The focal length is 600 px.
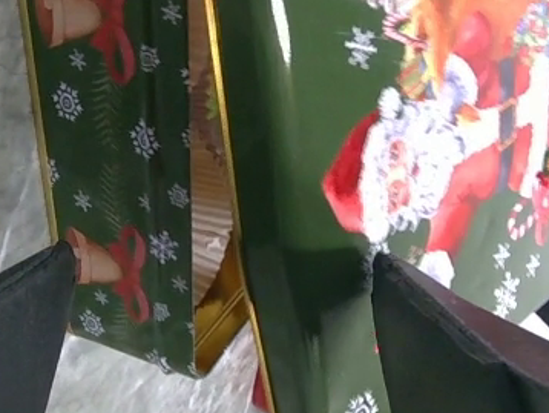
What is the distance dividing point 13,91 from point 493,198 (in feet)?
0.480

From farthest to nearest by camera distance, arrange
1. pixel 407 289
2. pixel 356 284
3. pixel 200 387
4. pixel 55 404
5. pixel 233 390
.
pixel 233 390 > pixel 200 387 > pixel 55 404 > pixel 356 284 > pixel 407 289

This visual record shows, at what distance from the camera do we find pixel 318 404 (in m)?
0.151

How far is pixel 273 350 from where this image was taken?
0.490ft

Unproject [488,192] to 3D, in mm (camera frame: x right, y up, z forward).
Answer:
(64, 4, 182)

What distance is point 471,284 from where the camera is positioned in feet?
0.607

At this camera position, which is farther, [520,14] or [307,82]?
[520,14]

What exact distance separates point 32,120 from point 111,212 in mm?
38

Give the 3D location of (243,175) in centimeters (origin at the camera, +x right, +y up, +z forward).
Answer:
(-0.7, 0.7, 13.5)

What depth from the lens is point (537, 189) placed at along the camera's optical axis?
205mm

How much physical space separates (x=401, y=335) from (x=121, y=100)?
95 millimetres

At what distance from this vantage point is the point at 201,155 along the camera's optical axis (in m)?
0.163

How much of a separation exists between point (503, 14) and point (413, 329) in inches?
4.00

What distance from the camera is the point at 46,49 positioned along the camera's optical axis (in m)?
0.165

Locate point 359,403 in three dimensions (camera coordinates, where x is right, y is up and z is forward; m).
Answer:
(0.022, -0.051, 0.160)

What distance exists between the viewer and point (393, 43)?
14.2cm

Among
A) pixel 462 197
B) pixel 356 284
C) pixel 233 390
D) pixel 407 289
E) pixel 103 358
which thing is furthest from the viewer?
pixel 233 390

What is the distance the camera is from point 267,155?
130 millimetres

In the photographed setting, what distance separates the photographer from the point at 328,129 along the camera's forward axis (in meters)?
0.134

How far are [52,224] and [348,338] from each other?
10.3 centimetres

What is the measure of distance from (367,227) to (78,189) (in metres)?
0.090

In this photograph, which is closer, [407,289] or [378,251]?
[407,289]

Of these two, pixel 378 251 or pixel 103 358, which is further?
pixel 103 358
